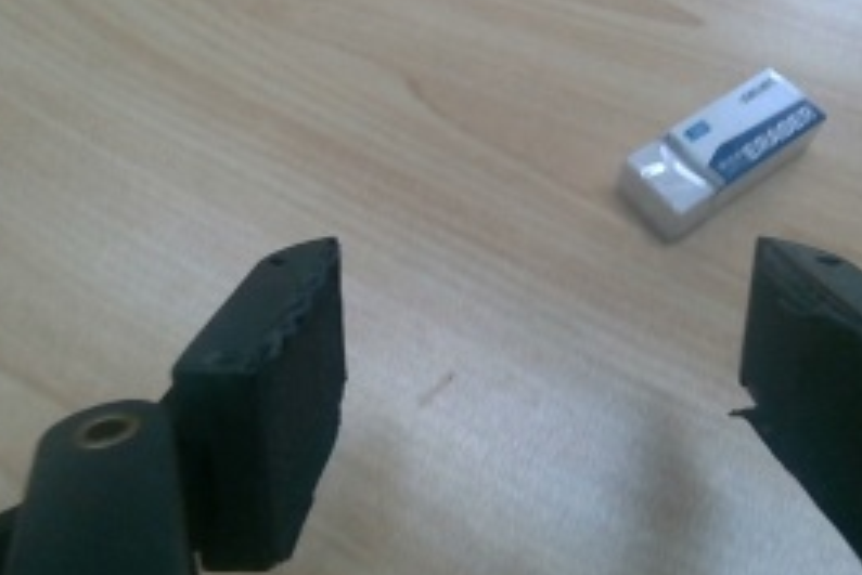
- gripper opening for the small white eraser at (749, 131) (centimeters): 1.8
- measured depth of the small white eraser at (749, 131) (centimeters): 14.6
